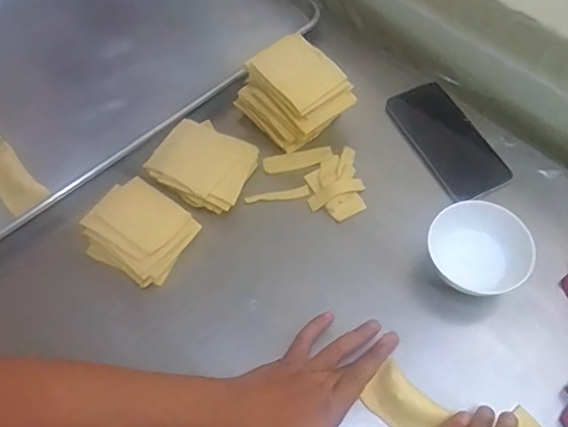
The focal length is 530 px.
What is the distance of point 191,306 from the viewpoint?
559 millimetres

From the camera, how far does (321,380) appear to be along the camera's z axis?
46.9 centimetres

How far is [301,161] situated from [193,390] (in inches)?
11.98

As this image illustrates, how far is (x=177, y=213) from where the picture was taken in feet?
1.843

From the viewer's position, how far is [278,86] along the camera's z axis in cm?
58.5

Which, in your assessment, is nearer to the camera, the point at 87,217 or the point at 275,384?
the point at 275,384

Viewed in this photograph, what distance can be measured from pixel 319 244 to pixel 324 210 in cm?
4.3

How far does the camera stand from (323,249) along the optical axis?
0.582m

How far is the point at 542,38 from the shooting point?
561 millimetres

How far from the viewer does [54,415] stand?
14.68 inches

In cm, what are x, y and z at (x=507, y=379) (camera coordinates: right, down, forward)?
(22.1, 16.4, 52.4)

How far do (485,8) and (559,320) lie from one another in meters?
0.350

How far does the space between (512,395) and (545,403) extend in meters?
0.030

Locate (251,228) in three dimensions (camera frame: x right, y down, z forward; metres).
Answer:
(-0.037, 0.017, 0.599)

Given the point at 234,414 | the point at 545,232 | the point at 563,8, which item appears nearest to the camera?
the point at 234,414

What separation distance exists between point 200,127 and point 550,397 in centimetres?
46.7

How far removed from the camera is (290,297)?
22.02 inches

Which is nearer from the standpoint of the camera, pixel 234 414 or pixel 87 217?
pixel 234 414

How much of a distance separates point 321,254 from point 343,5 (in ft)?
1.270

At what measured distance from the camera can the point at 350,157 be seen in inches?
24.91

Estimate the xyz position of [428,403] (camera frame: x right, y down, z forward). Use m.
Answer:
(0.133, 0.175, 0.487)

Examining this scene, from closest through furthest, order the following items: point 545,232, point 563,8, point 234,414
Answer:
point 234,414
point 563,8
point 545,232

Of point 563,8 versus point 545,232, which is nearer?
point 563,8
